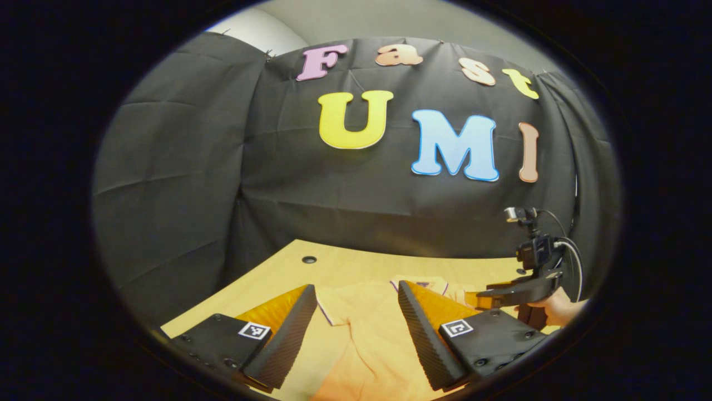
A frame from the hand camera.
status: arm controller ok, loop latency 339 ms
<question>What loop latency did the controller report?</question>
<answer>The reported loop latency is 339 ms.</answer>
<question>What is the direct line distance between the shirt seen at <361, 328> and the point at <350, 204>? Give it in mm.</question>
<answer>As the crow flies, the shirt seen at <361, 328> to the point at <350, 204> is 541 mm.</answer>
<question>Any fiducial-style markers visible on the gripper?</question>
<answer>Yes, one on each side.</answer>
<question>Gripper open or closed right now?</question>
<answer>The gripper is open.</answer>
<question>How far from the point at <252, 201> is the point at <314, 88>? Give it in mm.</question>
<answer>The point at <252, 201> lies at a distance from the point at <314, 88> of about 791 mm.</answer>
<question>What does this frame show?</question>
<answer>A fisheye view of a gripper over a wooden table with an orange garment on it, and colourful letters on a black cloth backdrop behind.</answer>
